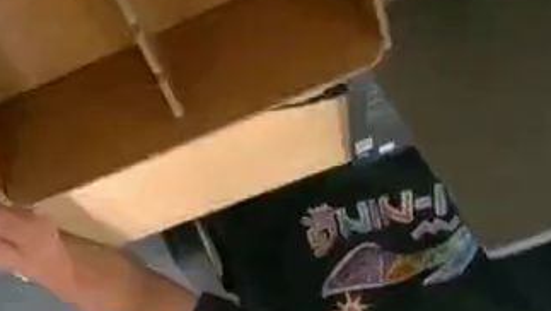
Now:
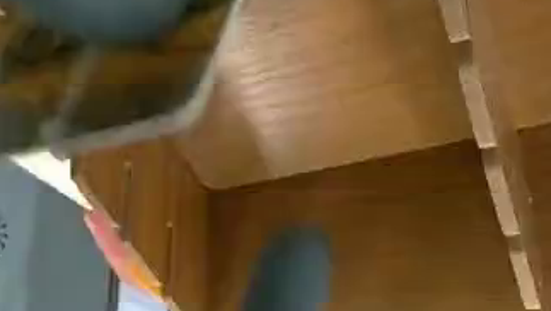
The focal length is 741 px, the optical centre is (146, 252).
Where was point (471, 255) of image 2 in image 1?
[148, 103]
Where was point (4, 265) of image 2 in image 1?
out of view
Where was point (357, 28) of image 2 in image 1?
out of view
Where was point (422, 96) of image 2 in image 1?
[102, 19]
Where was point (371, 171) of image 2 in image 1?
[84, 73]
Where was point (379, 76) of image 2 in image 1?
[76, 9]
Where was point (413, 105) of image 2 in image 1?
[99, 25]
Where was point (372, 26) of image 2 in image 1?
out of view
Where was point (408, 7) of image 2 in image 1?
out of view
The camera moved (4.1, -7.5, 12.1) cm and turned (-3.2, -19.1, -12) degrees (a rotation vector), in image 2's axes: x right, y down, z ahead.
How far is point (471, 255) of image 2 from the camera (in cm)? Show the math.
Match in image 1: (148, 103)
Lens distortion: small
Corrected for the turn = (148, 103) rotated by (3.2, 19.1, 12) degrees = (444, 79)
Shift in y = 79 - 255 = -176 px
Pixels from centre = 79 - 252 = -173 px
Depth = (focal length × move down - pixels from centre × move ahead) / shift = (741 × (-7.5) - (-173) × 12.1) / (-176) = (-5557.5 - (-2093.3)) / (-176) = -3464.2 / (-176) = 19.7 cm
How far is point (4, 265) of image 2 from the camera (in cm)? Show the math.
Match in image 1: out of view, so can't triangulate
Depth ≈ 123.5 cm
